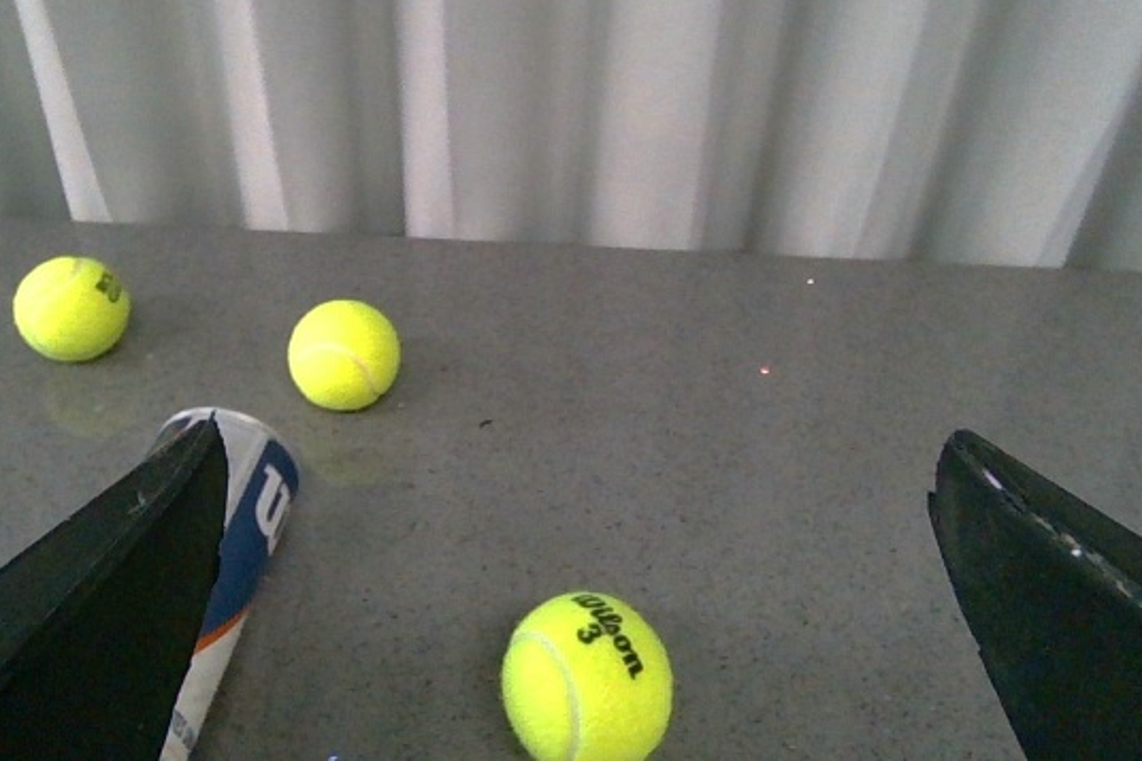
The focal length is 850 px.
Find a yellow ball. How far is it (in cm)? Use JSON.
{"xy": [589, 674], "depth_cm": 31.9}
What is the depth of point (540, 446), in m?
0.507
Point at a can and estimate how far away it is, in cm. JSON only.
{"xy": [239, 546], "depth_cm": 38.4}
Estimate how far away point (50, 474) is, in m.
0.481
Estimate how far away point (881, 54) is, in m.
0.629
